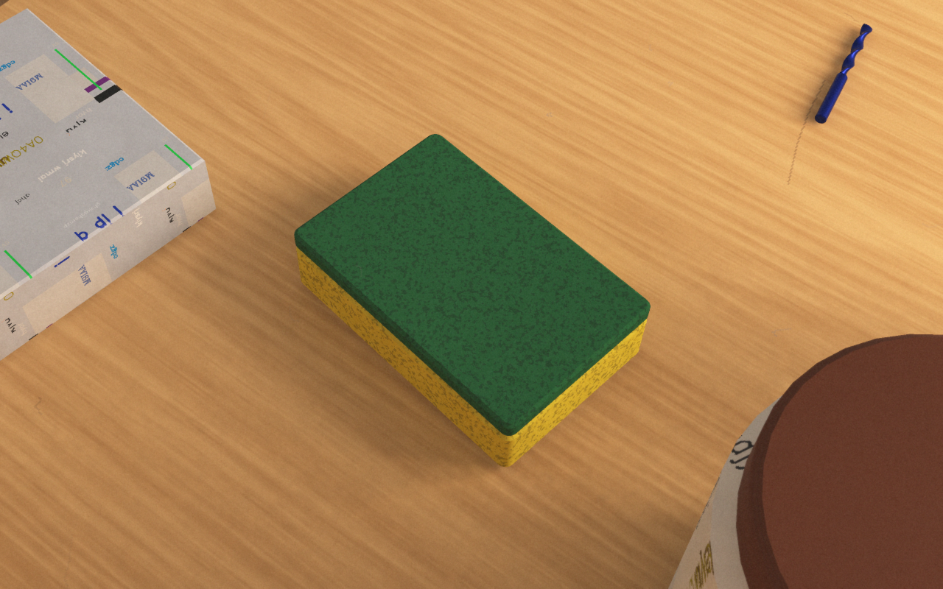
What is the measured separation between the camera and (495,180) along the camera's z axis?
363mm

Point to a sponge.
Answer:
[471,296]

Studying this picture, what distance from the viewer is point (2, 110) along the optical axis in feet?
1.227

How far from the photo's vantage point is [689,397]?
0.352 m

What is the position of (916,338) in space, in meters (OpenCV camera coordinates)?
(0.088, 0.009, 0.239)

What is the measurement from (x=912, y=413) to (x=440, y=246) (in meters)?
0.155

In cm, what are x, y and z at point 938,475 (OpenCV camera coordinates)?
(8.6, 3.3, 22.2)

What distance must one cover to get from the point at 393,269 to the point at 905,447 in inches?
6.34

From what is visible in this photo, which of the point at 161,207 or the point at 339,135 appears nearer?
the point at 161,207

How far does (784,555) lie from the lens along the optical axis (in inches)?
8.38

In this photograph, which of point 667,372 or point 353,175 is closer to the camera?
point 667,372

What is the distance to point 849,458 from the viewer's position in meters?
0.224

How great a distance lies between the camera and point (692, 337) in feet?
1.195

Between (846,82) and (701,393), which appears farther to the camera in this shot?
(846,82)

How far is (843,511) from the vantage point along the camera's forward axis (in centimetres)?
21.8

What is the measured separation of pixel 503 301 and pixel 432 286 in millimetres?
21

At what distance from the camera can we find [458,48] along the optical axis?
1.411 feet

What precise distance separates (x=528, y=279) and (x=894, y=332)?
0.380 feet
